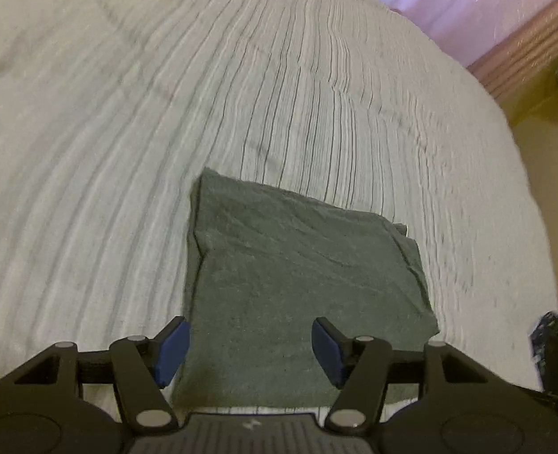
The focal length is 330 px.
<question>Less than 0.1 m between the lens and the striped bedspread located at 80,146?
A) No B) Yes</question>
<answer>A) No</answer>
<question>The point at 196,186 further away than the point at 15,291?
A) Yes B) No</question>
<answer>A) Yes</answer>
<question>The grey garment located at 302,297 is how far from the camera?
A) 0.08 m B) 0.32 m C) 0.16 m D) 0.62 m</question>
<answer>B) 0.32 m</answer>
<question>Give the depth of the point at 534,249 relative to the camera.
A) 2.37 m B) 0.84 m C) 0.50 m D) 1.41 m</question>
<answer>B) 0.84 m</answer>
